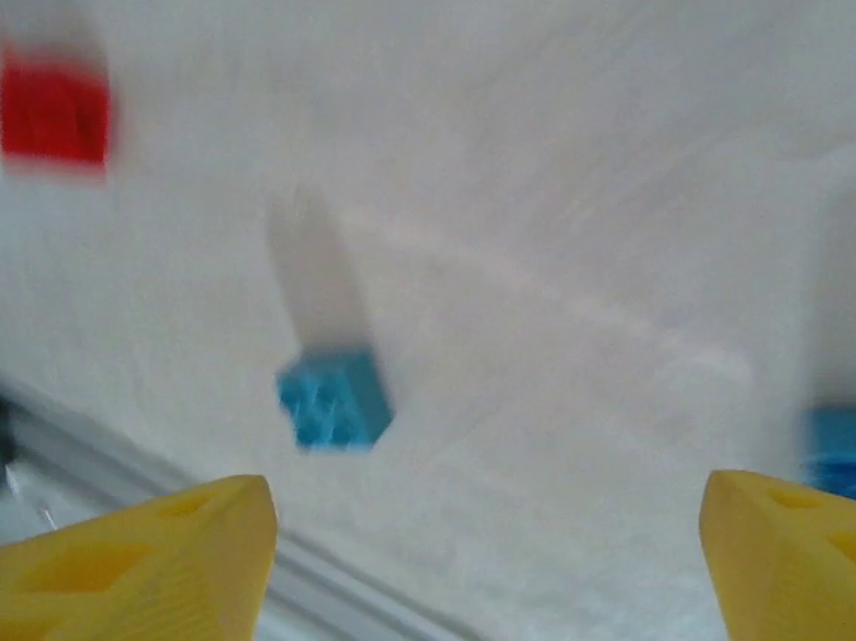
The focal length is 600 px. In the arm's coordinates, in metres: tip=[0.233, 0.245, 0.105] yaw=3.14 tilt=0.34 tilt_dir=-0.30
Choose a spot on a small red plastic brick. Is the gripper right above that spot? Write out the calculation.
Small red plastic brick: at (55, 105)
Where the gripper would land: (587, 288)
Gap right in the picture ≈ -0.182 m
Gap up in the picture ≈ 0.054 m
Picture right, in the arm's axes = (cos(yaw), sin(yaw)) = (cos(3.14), sin(3.14)) = (-1.000, 0.002)
Picture up, in the arm's axes = (-sin(yaw), cos(yaw)) = (-0.002, -1.000)
Move = gap right × picture right + gap up × picture up = -0.182 × (-1.000, 0.002) + 0.054 × (-0.002, -1.000) = (0.182, -0.054) m
New position = tip + move = (0.233, 0.245) + (0.182, -0.054) = (0.415, 0.191) m
Length of the move = √(0.182² + (-0.054)²) = 0.190 m
Lined up (within 0.02 m)? 0.190 ≥ 0.02, so no
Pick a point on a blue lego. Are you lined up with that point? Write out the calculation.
Blue lego: at (330, 392)
Where the gripper would land: (587, 288)
Gap right in the picture ≈ -0.086 m
Gap up in the picture ≈ -0.044 m
Picture right, in the arm's axes = (cos(yaw), sin(yaw)) = (cos(3.14), sin(3.14)) = (-1.000, 0.002)
Picture up, in the arm's axes = (-sin(yaw), cos(yaw)) = (-0.002, -1.000)
Move = gap right × picture right + gap up × picture up = -0.086 × (-1.000, 0.002) + (-0.044) × (-0.002, -1.000) = (0.086, 0.044) m
New position = tip + move = (0.233, 0.245) + (0.086, 0.044) = (0.319, 0.289) m
Length of the move = √(0.086² + 0.044²) = 0.097 m
Lined up (within 0.02 m)? 0.097 ≥ 0.02, so no
